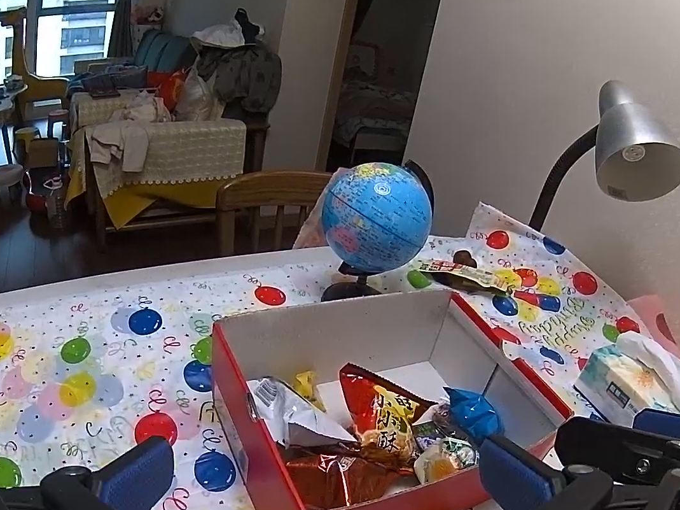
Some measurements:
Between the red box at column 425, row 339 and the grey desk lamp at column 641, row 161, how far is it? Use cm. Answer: approx. 41.0 cm
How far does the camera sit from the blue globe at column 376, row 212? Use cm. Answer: approx. 53.9 cm
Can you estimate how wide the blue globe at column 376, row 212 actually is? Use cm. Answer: approx. 13.6 cm
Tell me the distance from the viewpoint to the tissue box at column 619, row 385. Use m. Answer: approx. 0.535 m
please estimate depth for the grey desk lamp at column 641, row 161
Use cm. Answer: approx. 53.8 cm
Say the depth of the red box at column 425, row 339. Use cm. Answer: approx. 57.7 cm
